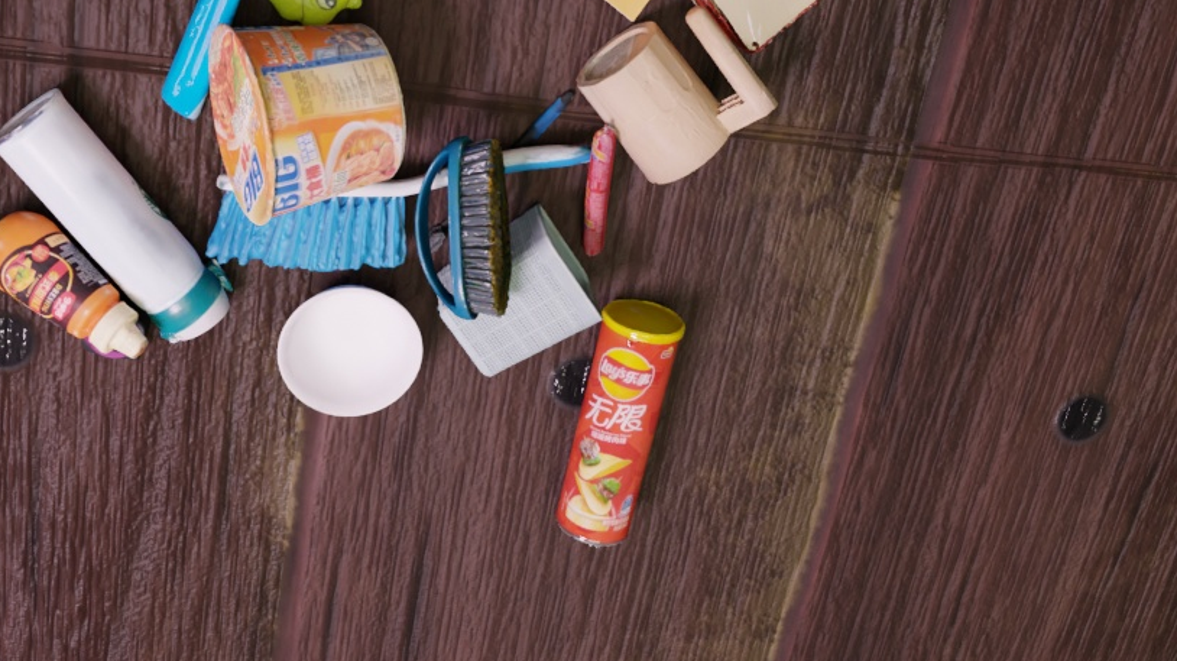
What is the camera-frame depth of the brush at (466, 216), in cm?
103.3
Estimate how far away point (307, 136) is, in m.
0.940
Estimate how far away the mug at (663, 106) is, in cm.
104.8
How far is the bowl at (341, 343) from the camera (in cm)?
111.4
